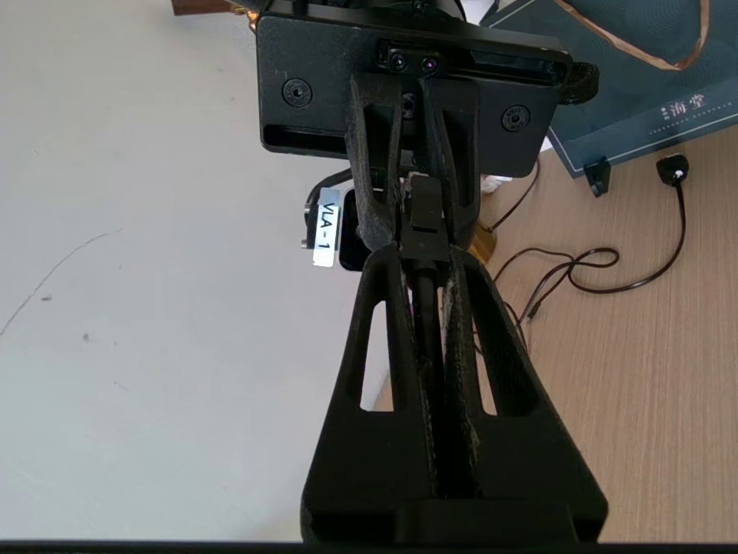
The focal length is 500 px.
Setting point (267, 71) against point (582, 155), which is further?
point (582, 155)

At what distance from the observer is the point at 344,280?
0.656m

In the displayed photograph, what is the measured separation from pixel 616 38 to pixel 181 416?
1.999 ft

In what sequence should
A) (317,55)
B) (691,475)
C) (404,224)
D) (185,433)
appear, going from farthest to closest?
(185,433), (691,475), (317,55), (404,224)

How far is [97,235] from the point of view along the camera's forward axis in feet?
1.519

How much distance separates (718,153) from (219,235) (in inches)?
21.71

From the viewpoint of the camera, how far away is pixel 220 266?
0.541m

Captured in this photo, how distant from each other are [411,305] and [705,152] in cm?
59.6

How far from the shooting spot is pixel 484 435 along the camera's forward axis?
7.7 centimetres

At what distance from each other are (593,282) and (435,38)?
43.7cm

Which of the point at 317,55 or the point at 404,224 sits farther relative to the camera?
the point at 317,55

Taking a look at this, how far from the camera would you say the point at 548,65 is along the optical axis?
18.7 cm

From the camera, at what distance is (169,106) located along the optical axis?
54.1 centimetres

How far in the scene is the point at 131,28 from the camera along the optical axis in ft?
1.742

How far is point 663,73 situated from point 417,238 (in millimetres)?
597

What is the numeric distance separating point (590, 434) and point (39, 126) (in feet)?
1.816

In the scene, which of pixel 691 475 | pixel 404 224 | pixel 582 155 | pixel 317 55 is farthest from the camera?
pixel 582 155

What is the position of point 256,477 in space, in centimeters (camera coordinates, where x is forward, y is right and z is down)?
(51.6, -11.6, 20.7)

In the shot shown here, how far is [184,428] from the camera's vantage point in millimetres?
478

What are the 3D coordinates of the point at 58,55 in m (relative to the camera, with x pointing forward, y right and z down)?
(0.475, -0.290, -0.206)

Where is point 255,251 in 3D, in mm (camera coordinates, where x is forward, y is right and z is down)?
(575, -129, -29)

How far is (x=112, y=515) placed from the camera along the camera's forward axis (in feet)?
1.385

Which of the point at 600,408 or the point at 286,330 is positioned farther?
the point at 286,330
